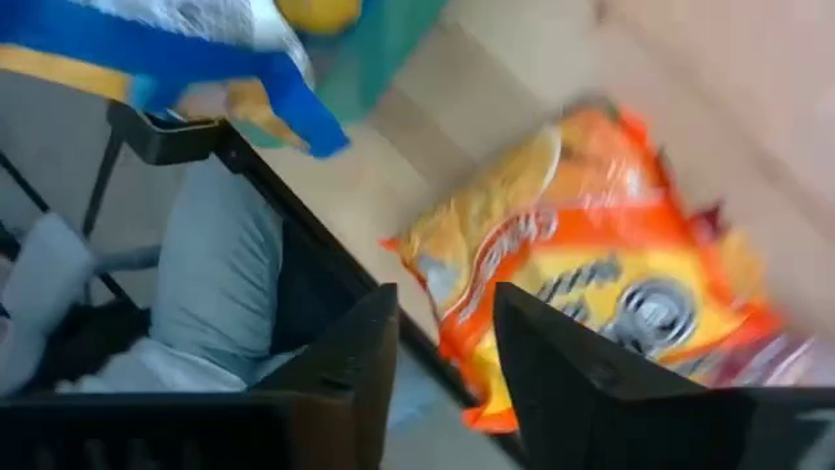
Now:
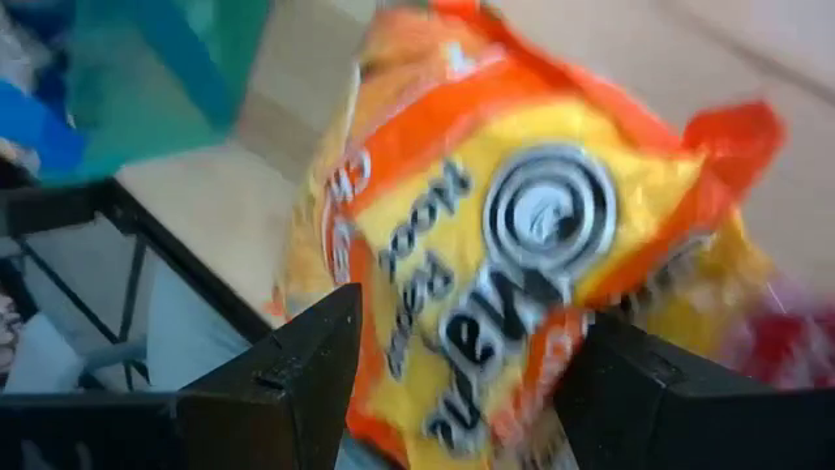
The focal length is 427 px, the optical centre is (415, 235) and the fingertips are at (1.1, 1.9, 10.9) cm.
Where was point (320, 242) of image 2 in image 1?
[477, 238]
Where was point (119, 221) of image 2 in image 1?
[230, 160]
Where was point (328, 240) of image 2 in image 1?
[488, 242]
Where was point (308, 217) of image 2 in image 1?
[475, 219]
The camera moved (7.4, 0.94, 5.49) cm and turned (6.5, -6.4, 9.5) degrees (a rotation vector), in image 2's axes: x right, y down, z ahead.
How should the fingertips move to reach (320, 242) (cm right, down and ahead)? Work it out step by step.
Match in image 1: (477, 238)
Lens distortion: small
With the camera's turn undone = (477, 238) rotated by (-6.5, 6.4, -9.5) degrees = (531, 272)
Parallax in x = 531 − 320 = 211 px
Pixels from centre = 531 − 415 = 116 px
Depth = (focal length × move right − pixels from centre × move ahead) ÷ parallax = (427 × 7.4 − 116 × 5.49) ÷ 211 = (3159.8 − 636.84) ÷ 211 = 2522.96 ÷ 211 = 12.0 cm
Right of the camera = (x − centre x) × depth ÷ focal length = (320 − 415) × 12.0 ÷ 427 = -2.7 cm
Down from the camera = (y − centre y) × depth ÷ focal length = (242 − 235) × 12.0 ÷ 427 = 0.2 cm
Offset = (right, down, depth) − fingertips = (-2.7, 0.2, 12.0) − (1.1, 1.9, 10.9) = (-3.8, -1.7, 1.1) cm
Between the fingers? maybe
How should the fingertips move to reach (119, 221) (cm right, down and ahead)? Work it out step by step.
Match in image 1: (230, 160)
Lens distortion: small
With the camera's turn undone = (230, 160) rotated by (-6.5, 6.4, -9.5) degrees = (280, 237)
Parallax in x = 280 − 119 = 161 px
Pixels from centre = 280 − 415 = -135 px
Depth = (focal length × move right − pixels from centre × move ahead) ÷ parallax = (427 × 7.4 − (-135) × 5.49) ÷ 161 = (3159.8 − (-741.15)) ÷ 161 = 3900.95 ÷ 161 = 24.2 cm
Right of the camera ≈ -17.0 cm
Down from the camera ≈ -0.8 cm
Offset = (right, down, depth) − fingertips = (-17.0, -0.8, 24.2) − (1.1, 1.9, 10.9) = (-18.1, -2.7, 13.3) cm
Between the fingers? no
